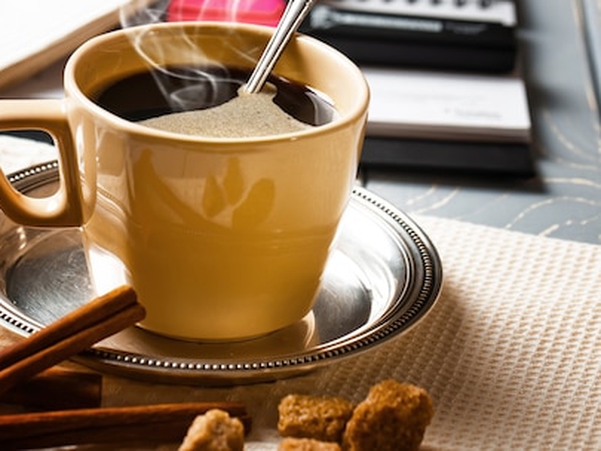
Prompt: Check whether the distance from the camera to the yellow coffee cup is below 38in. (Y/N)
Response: Y

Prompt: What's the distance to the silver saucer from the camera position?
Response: Depth: 22.2in.

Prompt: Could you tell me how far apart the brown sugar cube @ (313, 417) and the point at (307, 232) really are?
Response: I'd say 2.1in.

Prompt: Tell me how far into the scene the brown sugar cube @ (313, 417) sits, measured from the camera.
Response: Its depth is about 19.3in.

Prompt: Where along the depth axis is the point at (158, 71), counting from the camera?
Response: That's 21.9in.

